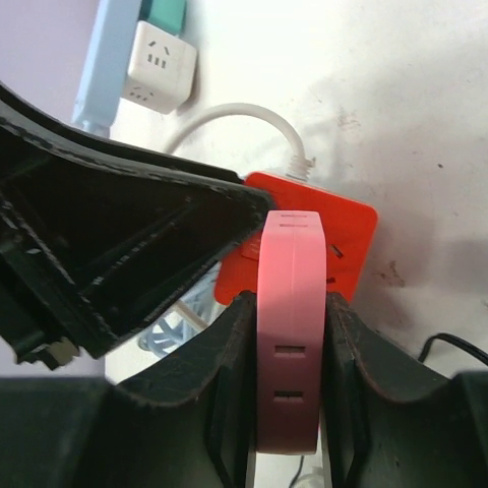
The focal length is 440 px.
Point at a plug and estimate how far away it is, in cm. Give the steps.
Position in the image: (159, 85)
Edges: (153, 109), (169, 33)
Apparent size = √((169 - 153)² + (109 - 33)²) = 78 px
Real size ≈ 7.0 cm
Distance from the camera = focal length × real size / apparent size = 440 × 7.0 / 78 = 39.5 cm
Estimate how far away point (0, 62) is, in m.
0.565
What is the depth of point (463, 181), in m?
0.205
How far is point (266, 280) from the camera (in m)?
0.105
